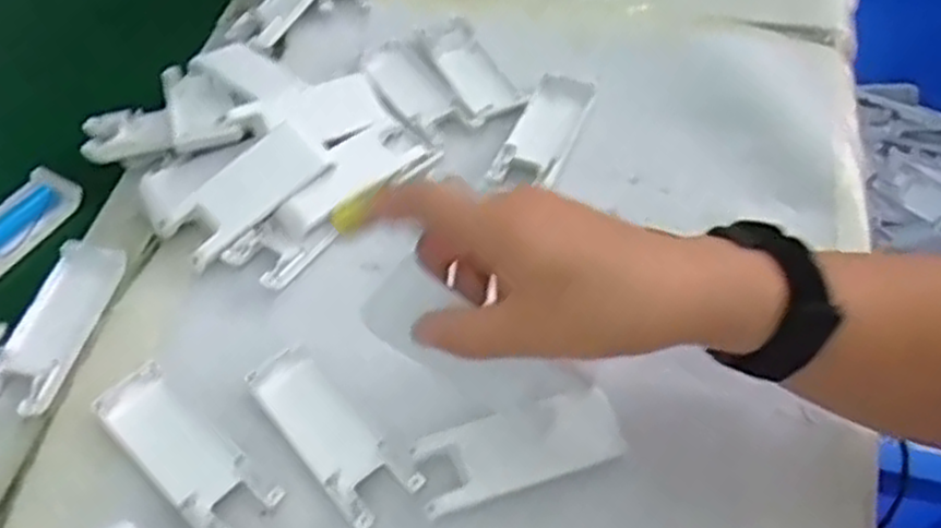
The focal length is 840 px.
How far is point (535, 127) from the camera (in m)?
0.53
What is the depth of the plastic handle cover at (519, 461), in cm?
41.2
